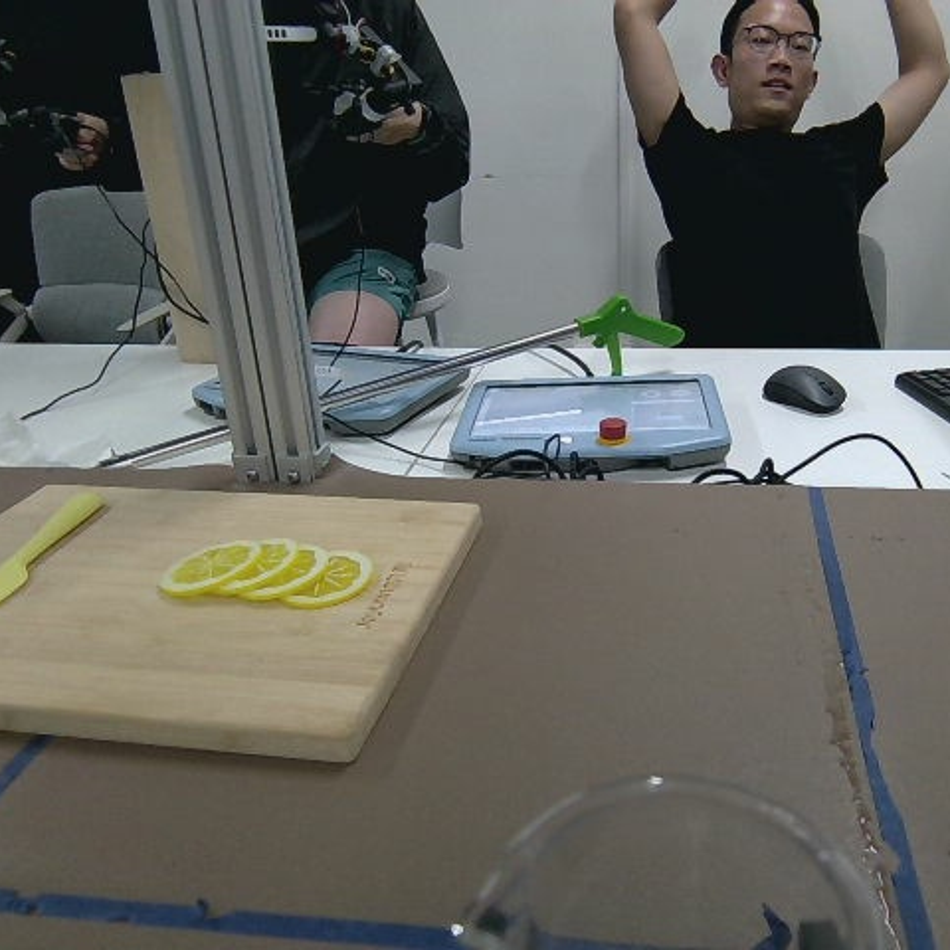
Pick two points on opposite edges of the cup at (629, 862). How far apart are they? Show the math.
Real size ≈ 14.2 cm
Opposite edges: (499, 862), (854, 862)
Size in pixels = 854 - 499 = 355 px
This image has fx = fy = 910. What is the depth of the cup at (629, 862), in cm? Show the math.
Distance from the camera = focal length * real size / size in pixels = 910 * 14.2 / 355 = 36.4 cm
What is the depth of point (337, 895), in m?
0.357
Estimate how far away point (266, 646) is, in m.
0.482
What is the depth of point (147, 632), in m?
0.496
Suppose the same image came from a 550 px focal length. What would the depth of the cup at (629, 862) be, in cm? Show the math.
Distance from the camera = focal length * real size / size in pixels = 550 * 14.2 / 355 = 22.0 cm
